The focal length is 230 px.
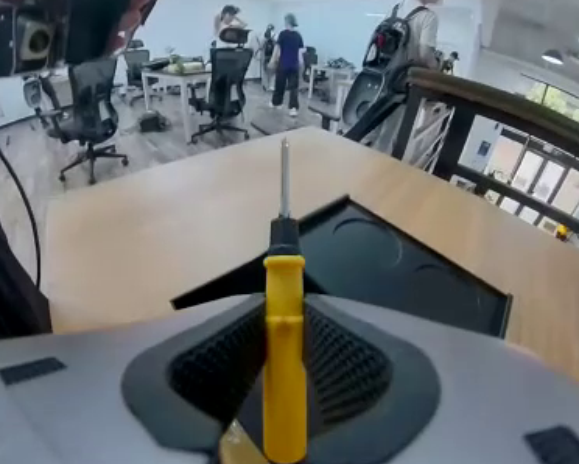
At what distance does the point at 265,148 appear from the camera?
24.01 inches

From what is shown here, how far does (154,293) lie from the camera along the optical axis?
10.57 inches

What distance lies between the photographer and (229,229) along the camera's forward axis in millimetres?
367

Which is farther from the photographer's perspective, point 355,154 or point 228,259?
point 355,154

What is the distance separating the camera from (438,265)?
25.3 cm

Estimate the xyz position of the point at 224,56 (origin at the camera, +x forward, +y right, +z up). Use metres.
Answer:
(1.729, -0.609, 1.595)

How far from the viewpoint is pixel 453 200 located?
49.9cm

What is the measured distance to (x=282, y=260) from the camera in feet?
0.395

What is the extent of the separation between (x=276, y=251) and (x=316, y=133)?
0.720 metres

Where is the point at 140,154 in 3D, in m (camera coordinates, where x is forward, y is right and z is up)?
(2.140, -1.594, 0.757)

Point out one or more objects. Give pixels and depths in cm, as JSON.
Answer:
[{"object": "yellow-handled screwdriver", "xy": [284, 343], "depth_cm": 11.5}, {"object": "black box", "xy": [405, 274], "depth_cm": 24.4}]

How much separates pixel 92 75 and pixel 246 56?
1.417 m

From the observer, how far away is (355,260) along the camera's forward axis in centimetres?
25.6

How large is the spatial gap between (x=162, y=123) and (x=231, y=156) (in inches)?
112.43

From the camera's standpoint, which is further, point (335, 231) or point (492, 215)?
point (492, 215)

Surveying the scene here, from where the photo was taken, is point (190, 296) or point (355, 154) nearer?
point (190, 296)

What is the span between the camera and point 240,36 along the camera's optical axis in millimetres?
1680

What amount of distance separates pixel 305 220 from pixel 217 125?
2653mm
